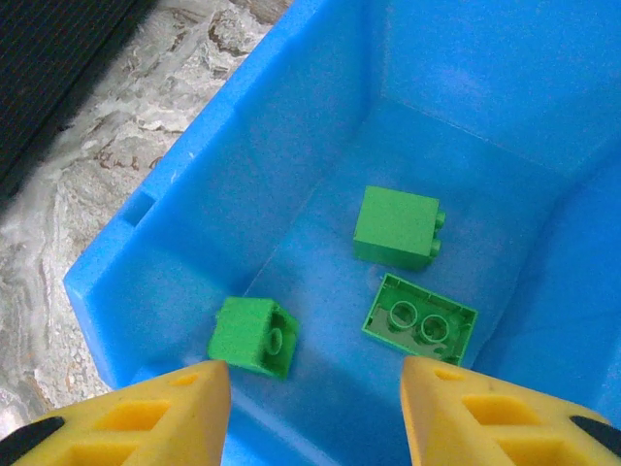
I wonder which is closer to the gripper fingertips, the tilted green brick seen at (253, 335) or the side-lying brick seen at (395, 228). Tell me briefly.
The tilted green brick is nearest.
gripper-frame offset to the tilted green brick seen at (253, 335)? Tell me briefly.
Go 2.8 cm left, 4.7 cm down and 7.1 cm forward.
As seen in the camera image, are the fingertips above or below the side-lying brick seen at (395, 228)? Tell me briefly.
The fingertips appear below the side-lying brick seen at (395, 228) in the camera image.
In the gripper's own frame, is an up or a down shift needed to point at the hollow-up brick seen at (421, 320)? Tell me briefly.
Go down.
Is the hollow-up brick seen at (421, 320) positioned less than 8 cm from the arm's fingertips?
no
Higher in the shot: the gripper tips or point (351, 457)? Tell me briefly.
In the shot, the gripper tips appear higher than point (351, 457).
